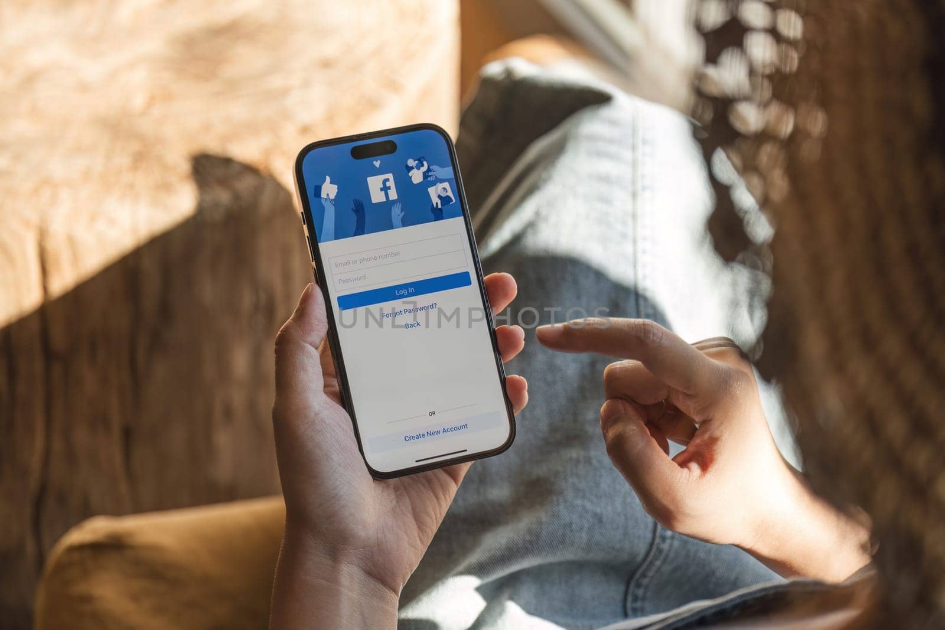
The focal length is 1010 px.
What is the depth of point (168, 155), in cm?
57.1
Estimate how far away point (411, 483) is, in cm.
44.2
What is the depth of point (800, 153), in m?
0.246
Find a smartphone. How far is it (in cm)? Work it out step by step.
Pixel: (406, 297)
Opposite edges: (366, 133), (442, 464)
Size in pixels = √((442 − 366)² + (464 − 133)²) = 340 px
Physical size ≈ 14.4 cm
Distance = focal length × physical size ÷ size in pixels = 1010 × 14.4 ÷ 340 = 42.8 cm
